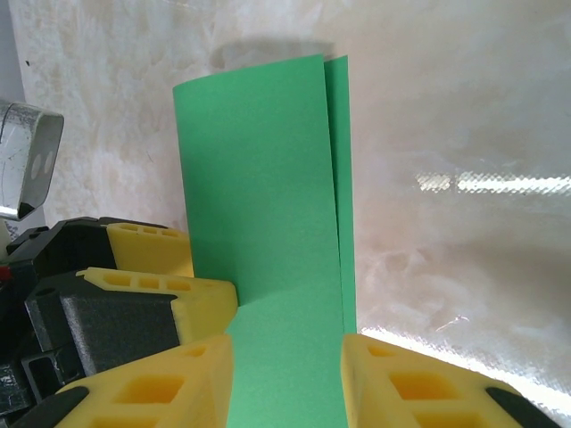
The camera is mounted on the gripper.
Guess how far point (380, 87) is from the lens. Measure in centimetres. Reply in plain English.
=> About 12.3 centimeters from the camera.
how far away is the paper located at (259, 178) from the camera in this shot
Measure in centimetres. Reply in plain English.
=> Estimated at 15.0 centimeters.
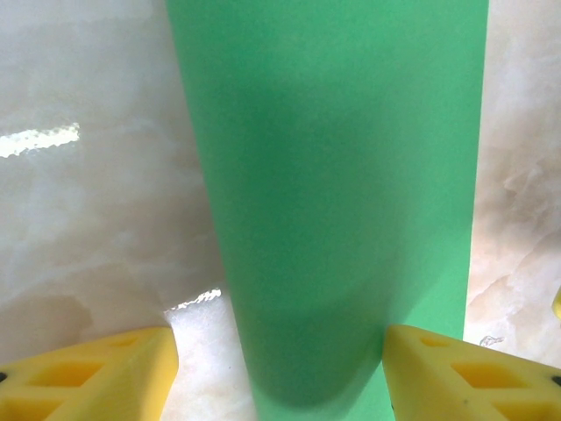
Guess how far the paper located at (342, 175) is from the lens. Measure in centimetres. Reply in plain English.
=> About 8.6 centimeters from the camera.
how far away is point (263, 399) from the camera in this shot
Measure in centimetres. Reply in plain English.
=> Estimated at 10.6 centimeters.
